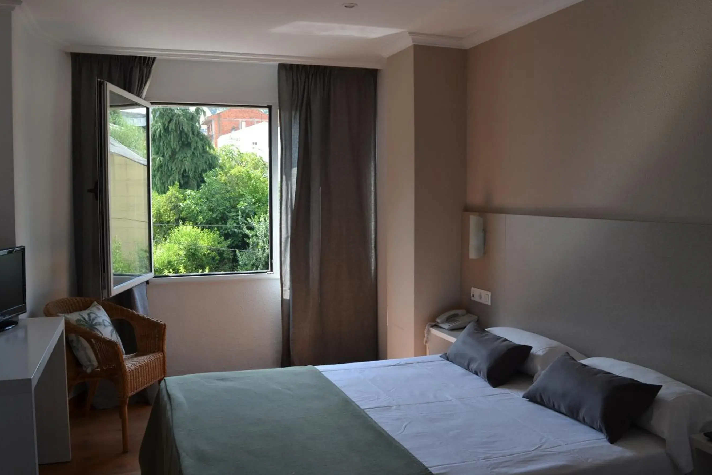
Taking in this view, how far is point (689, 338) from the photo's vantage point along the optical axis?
264 centimetres

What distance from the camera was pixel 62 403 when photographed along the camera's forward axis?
346 cm

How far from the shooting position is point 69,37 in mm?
4119

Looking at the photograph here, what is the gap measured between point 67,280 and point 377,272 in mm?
2335

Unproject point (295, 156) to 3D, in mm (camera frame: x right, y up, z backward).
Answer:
(-478, 639, -4892)

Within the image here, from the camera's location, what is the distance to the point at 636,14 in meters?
2.92

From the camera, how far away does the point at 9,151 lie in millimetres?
3414

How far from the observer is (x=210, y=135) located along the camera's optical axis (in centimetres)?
502

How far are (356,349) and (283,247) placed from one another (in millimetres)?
1033

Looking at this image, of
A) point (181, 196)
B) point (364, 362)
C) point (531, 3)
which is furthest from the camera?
point (181, 196)

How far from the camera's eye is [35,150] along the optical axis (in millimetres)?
3853

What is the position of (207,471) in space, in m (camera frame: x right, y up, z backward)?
(-0.53, -0.84, -2.22)

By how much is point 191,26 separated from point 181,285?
1991 mm

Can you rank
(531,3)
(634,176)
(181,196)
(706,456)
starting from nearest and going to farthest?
1. (706,456)
2. (634,176)
3. (531,3)
4. (181,196)

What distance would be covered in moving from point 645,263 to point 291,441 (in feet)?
5.74

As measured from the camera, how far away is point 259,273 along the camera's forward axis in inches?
199

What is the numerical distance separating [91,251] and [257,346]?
147 centimetres

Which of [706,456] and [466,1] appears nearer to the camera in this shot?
[706,456]

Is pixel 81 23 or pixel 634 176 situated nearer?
pixel 634 176

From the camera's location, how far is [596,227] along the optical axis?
311cm

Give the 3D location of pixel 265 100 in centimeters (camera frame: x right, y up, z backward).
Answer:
(-72, 109, -493)

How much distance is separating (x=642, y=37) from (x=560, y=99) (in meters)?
0.61

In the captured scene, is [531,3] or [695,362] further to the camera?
[531,3]
